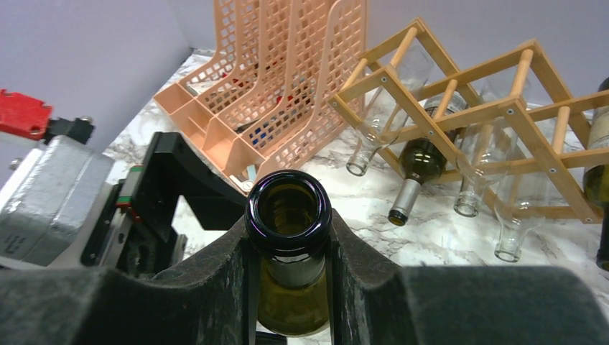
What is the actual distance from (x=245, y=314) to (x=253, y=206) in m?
0.04

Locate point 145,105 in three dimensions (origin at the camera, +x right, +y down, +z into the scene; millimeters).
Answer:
(-441, -190, 850)

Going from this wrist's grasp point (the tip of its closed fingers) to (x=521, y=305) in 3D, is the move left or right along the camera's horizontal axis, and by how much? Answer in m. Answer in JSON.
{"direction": "right", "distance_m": 0.027}

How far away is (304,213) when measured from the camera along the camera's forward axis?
124 mm

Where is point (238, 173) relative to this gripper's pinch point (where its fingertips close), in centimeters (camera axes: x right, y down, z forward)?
(-12.8, -2.1, 46.5)

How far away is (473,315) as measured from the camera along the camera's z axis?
31 millimetres

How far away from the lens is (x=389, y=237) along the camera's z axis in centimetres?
52.2

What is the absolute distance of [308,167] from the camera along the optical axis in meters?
0.62

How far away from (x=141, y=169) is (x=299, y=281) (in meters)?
0.13

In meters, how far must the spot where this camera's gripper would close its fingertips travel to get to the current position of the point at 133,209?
0.10

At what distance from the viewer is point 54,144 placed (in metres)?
0.12

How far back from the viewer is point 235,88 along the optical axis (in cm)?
71.2

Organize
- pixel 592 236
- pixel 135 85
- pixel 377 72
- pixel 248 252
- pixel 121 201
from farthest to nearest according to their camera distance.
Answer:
pixel 135 85 > pixel 592 236 > pixel 377 72 > pixel 121 201 > pixel 248 252

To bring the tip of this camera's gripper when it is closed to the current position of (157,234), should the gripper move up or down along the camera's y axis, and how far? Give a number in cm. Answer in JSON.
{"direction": "down", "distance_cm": 2.0}

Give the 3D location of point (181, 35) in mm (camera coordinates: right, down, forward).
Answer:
(-365, -406, 903)

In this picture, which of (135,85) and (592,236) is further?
(135,85)

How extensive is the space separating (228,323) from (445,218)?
515 mm

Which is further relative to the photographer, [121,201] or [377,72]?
[377,72]

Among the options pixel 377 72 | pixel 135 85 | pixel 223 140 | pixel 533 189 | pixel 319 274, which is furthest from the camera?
pixel 135 85

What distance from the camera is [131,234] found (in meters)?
0.19

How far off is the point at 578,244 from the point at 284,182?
574 millimetres

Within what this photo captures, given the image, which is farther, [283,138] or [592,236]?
[283,138]

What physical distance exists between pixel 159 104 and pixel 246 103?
0.18 meters

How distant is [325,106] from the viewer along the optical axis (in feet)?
1.86

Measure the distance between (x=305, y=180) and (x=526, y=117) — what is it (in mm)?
347

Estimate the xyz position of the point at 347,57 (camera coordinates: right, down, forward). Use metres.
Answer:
(0.070, -0.200, 0.533)

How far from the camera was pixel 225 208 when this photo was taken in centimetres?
24.2
